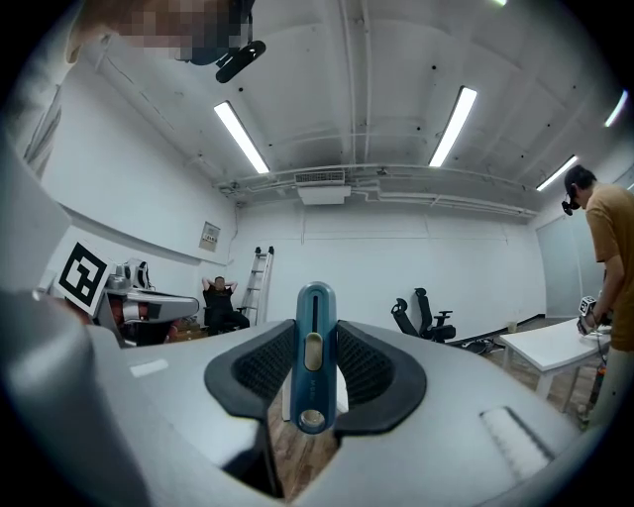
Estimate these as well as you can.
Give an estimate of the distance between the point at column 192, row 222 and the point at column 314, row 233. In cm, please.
roughly 748.3cm

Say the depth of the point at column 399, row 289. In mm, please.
roughly 7718mm

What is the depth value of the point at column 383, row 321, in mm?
roughly 7431mm

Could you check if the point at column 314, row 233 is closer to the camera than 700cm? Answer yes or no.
no

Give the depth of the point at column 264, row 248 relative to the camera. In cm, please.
roughly 997.2cm

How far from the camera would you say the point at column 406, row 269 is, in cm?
roughly 791.4cm

